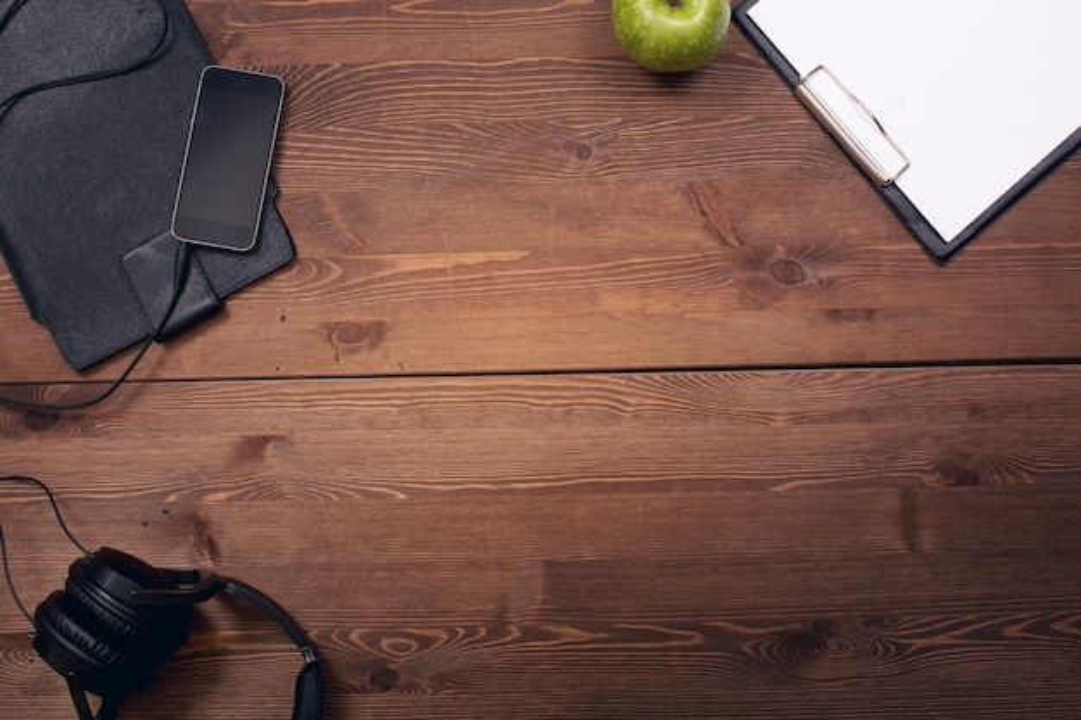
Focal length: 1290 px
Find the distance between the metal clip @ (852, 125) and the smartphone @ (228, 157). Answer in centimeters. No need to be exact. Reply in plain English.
The distance of the metal clip @ (852, 125) from the smartphone @ (228, 157) is about 43 cm.
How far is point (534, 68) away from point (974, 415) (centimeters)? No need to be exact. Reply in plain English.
In the real scene, point (534, 68) and point (974, 415) are separated by 39 cm, point to point.
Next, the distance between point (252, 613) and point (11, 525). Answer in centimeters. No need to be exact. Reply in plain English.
Point (252, 613) and point (11, 525) are 18 cm apart.
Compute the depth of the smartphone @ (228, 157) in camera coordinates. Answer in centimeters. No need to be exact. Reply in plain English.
Looking through the camera, the smartphone @ (228, 157) is about 89 cm away.
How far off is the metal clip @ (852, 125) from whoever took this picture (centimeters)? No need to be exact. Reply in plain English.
The metal clip @ (852, 125) has a depth from the camera of 88 cm.
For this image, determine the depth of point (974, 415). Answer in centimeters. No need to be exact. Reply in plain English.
The z-distance from the camera to point (974, 415) is 89 cm.
